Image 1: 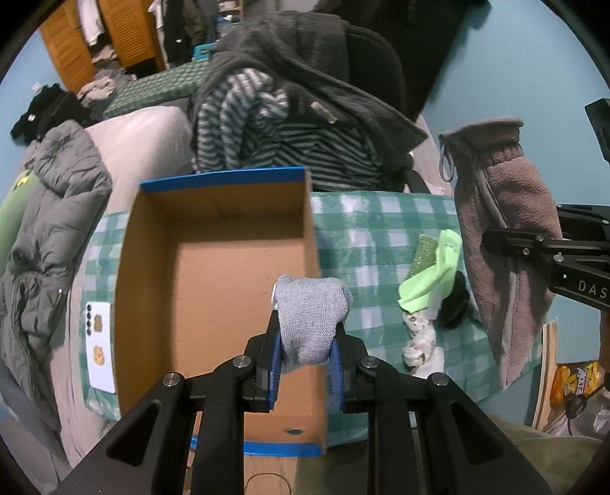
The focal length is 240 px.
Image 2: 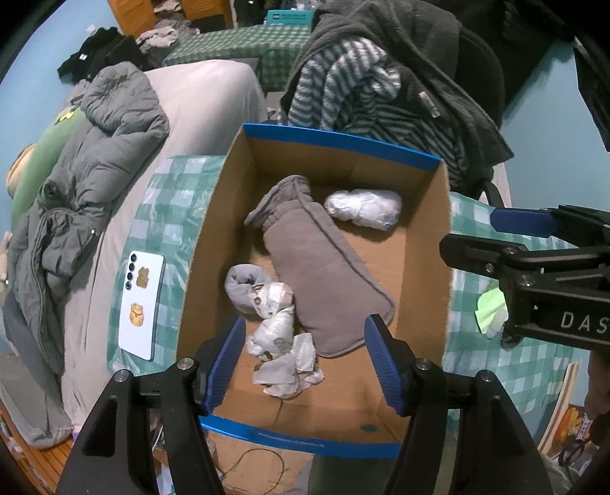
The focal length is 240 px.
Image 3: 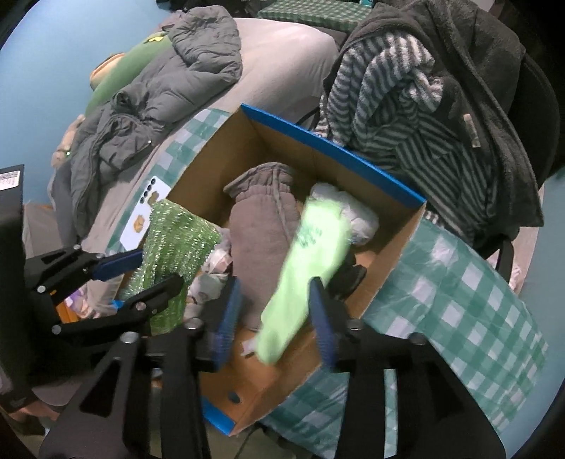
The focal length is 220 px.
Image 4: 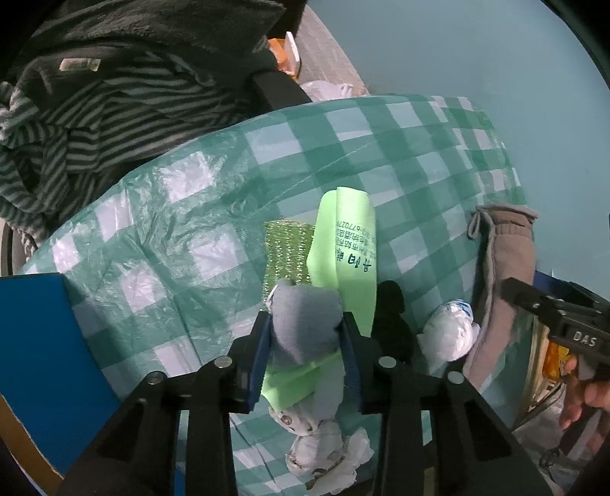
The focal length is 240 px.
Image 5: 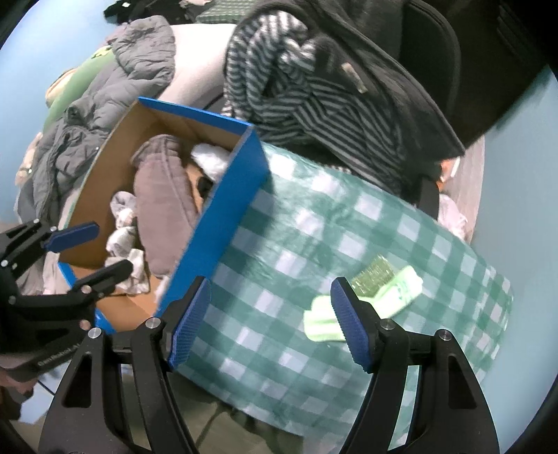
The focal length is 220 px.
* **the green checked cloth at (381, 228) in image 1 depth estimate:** 14.0in.
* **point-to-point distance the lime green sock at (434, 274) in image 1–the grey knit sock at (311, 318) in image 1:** 11.0in.
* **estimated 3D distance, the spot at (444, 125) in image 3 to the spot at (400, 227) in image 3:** 11.1in.
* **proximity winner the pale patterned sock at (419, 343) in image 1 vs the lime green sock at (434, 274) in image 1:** The pale patterned sock.
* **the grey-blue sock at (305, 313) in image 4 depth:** 4.3in.
